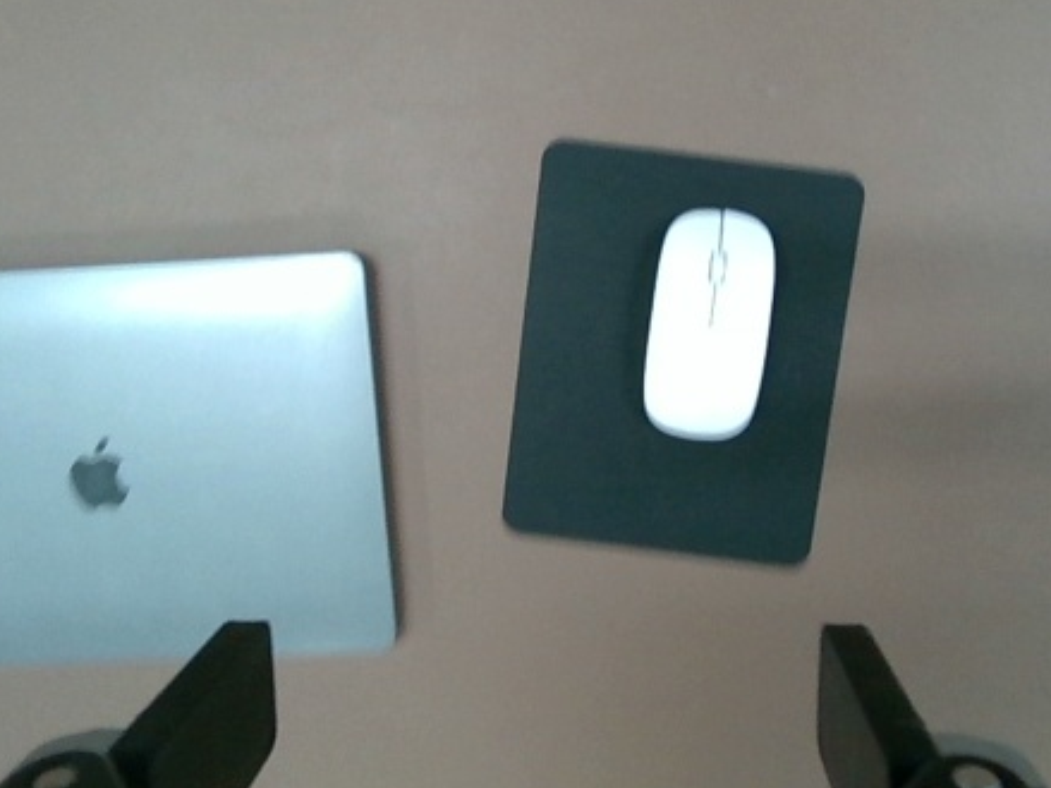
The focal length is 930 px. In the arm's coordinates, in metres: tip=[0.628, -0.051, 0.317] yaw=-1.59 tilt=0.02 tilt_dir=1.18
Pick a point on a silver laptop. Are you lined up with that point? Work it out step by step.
Silver laptop: pixel (94, 461)
Spot straight below the gripper: (597, 391)
Offset right in the image ≈ -0.266 m
Offset up in the image ≈ -0.033 m
Image right, in the arm's axes = (cos(yaw), sin(yaw)) = (cos(-1.59), sin(-1.59)) = (-0.019, -1.000)
Image up, in the arm's axes = (-sin(yaw), cos(yaw)) = (1.000, -0.019)
Move = offset right × image right + offset up × image up = -0.266 × (-0.019, -1.000) + (-0.033) × (1.000, -0.019) = (-0.028, 0.267) m
Goal = tip + move = (0.628, -0.051) + (-0.028, 0.267) = (0.600, 0.216) m
Length of the move = √((-0.028)² + 0.267²) = 0.268 m
Lined up (within 0.02 m)? 0.268 ≥ 0.02, so no
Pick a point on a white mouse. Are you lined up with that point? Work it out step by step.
White mouse: pixel (717, 276)
Spot straight below the gripper: (597, 391)
Offset right in the image ≈ 0.060 m
Offset up in the image ≈ 0.059 m
Image right, in the arm's axes = (cos(yaw), sin(yaw)) = (cos(-1.59), sin(-1.59)) = (-0.019, -1.000)
Image up, in the arm's axes = (-sin(yaw), cos(yaw)) = (1.000, -0.019)
Move = offset right × image right + offset up × image up = 0.060 × (-0.019, -1.000) + 0.059 × (1.000, -0.019) = (0.058, -0.061) m
Goal = tip + move = (0.628, -0.051) + (0.058, -0.061) = (0.686, -0.112) m
Length of the move = √(0.058² + (-0.061)²) = 0.084 m
Lined up (within 0.02 m)? 0.084 ≥ 0.02, so no
